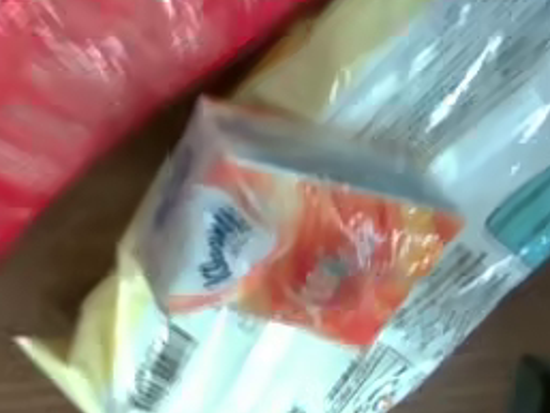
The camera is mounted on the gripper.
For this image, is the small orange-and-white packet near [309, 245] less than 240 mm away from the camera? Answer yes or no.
yes
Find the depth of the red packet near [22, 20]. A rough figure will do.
I'd estimate 137 mm.
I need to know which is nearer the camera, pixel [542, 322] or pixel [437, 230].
Pixel [437, 230], I think.
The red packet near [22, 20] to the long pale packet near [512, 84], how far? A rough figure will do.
Around 131 mm, point to point.
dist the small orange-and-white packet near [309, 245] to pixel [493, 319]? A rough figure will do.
Approximately 137 mm.
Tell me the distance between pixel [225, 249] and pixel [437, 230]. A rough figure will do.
Around 55 mm, point to point.
